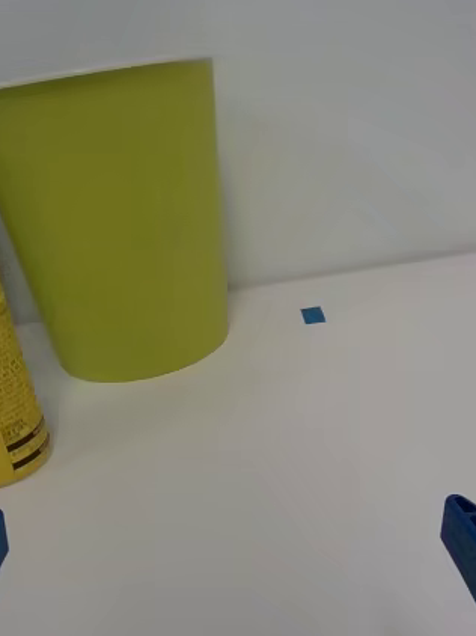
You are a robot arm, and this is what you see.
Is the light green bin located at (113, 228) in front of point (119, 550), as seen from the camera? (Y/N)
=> N
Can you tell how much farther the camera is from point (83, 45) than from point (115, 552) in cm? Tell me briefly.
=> Just about 23.7 cm.
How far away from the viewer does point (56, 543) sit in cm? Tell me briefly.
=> The depth is 31.0 cm.
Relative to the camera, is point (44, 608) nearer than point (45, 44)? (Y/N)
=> Y
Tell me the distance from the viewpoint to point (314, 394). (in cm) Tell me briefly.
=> Approximately 41.8 cm.
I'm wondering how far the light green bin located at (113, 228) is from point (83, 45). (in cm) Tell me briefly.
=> Straight line: 22.0 cm.
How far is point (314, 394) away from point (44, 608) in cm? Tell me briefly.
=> It's about 22.4 cm.
